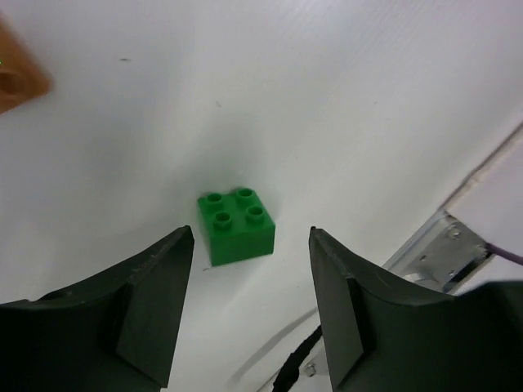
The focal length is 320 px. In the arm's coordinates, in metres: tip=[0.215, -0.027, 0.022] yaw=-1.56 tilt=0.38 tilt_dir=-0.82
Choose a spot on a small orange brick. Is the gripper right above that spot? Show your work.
Small orange brick: pixel (16, 77)
Going straight down, the gripper lands at: (250, 236)
Gap right in the image ≈ -0.071 m
Gap up in the image ≈ 0.074 m
Image right, in the arm's axes = (cos(yaw), sin(yaw)) = (cos(-1.56), sin(-1.56)) = (0.011, -1.000)
Image up, in the arm's axes = (-sin(yaw), cos(yaw)) = (1.000, 0.011)
Move = gap right · image right + gap up · image up = -0.071 · (0.011, -1.000) + 0.074 · (1.000, 0.011) = (0.073, 0.072) m
Goal = tip + move = (0.215, -0.027) + (0.073, 0.072) = (0.288, 0.045) m
Length of the move = √(0.073² + 0.072²) = 0.103 m
Lined up (within 0.02 m)? 0.103 ≥ 0.02, so no
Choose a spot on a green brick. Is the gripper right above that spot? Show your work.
Green brick: pixel (236, 224)
Going straight down, the gripper lands at: (250, 236)
Gap right in the image ≈ -0.006 m
Gap up in the image ≈ 0.004 m
Image right, in the arm's axes = (cos(yaw), sin(yaw)) = (cos(-1.56), sin(-1.56)) = (0.011, -1.000)
Image up, in the arm's axes = (-sin(yaw), cos(yaw)) = (1.000, 0.011)
Move = gap right · image right + gap up · image up = -0.006 · (0.011, -1.000) + 0.004 · (1.000, 0.011) = (0.004, 0.006) m
Goal = tip + move = (0.215, -0.027) + (0.004, 0.006) = (0.219, -0.021) m
Length of the move = √(0.004² + 0.006²) = 0.007 m
Lined up (within 0.02 m)? 0.007 < 0.02, so yes
